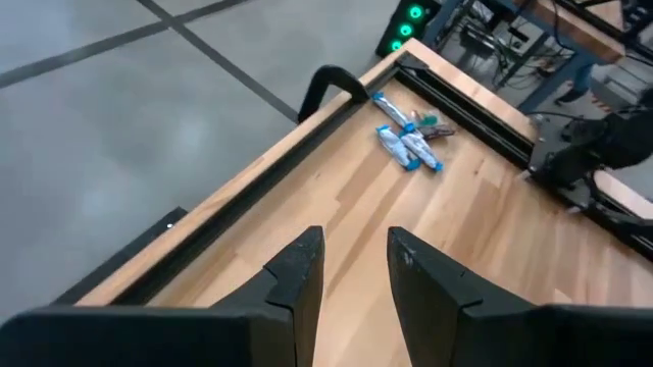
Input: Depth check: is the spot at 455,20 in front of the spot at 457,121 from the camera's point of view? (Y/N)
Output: N
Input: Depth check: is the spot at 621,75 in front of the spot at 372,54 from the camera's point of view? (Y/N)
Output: N
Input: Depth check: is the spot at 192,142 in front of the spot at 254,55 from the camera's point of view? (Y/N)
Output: Y
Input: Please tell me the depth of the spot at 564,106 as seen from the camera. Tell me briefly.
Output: Around 264 centimeters.
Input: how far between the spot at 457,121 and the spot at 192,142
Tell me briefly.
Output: Around 121 centimeters.
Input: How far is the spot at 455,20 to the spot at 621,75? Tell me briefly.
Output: Roughly 241 centimeters.
